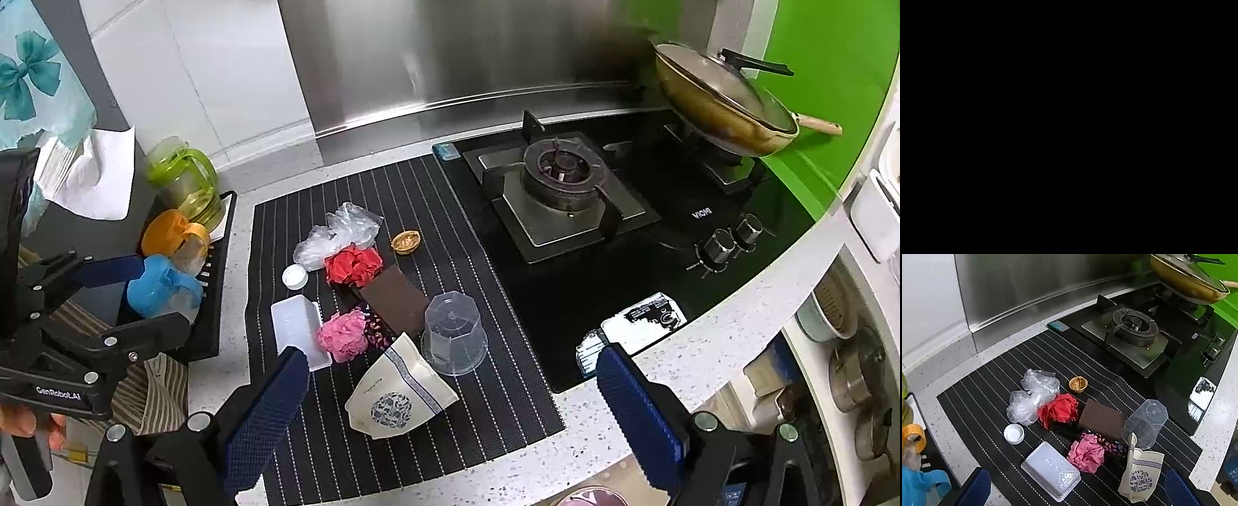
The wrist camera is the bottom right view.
Question: Say which is nearer to the lens: the brown flat card near <1101, 418> or the black striped mat near <1041, 357>.
Answer: the brown flat card

Question: Kindly provide the distance between the black striped mat near <1041, 357> and the white plastic tray near <1050, 474>.
Answer: about 25.8 cm

Question: How much jaw opening does the white bottle cap near <1013, 433> require?
Answer: about 3.5 cm

Question: Estimate, in the real 3D scene, the distance from the red paper wad near <1059, 410> to the cream paper bag near <1140, 474>.
Answer: about 15.7 cm

